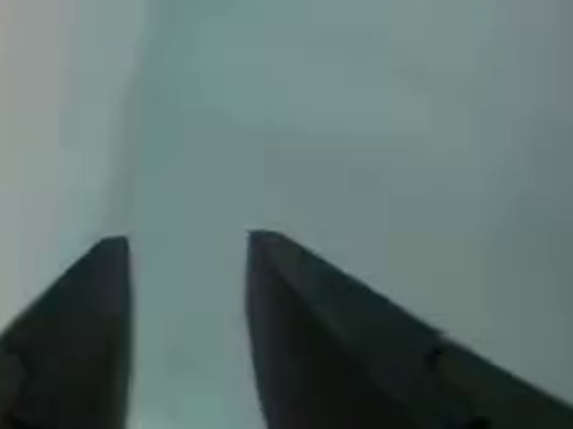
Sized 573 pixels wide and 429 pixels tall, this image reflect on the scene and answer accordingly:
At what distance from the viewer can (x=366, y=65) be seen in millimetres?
190

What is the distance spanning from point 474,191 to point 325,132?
0.03 metres

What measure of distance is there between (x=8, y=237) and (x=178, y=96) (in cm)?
6.4

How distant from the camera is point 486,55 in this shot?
0.603 feet

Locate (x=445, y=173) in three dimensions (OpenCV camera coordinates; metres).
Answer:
(0.033, -0.009, 0.190)

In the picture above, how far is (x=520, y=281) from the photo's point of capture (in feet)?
0.63

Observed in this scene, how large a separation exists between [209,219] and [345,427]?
132 millimetres

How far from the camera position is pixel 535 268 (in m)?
0.19

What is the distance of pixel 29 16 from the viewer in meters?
0.21

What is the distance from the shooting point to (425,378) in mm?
72

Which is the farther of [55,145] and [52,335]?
[55,145]

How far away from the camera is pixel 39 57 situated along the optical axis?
210 mm

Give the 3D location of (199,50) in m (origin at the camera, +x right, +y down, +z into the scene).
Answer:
(-0.021, -0.040, 0.199)

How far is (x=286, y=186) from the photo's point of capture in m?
0.20

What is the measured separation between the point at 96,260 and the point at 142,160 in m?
0.12

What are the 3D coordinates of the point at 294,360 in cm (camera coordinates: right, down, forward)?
(0.0, 1.5, 8.9)

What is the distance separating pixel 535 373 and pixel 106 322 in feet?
0.45

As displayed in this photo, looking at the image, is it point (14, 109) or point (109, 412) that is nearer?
point (109, 412)

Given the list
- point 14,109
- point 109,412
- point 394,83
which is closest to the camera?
point 109,412

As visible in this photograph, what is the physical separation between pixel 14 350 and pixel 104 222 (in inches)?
5.75

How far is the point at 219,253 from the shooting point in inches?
8.14

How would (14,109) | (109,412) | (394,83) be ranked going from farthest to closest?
(14,109), (394,83), (109,412)
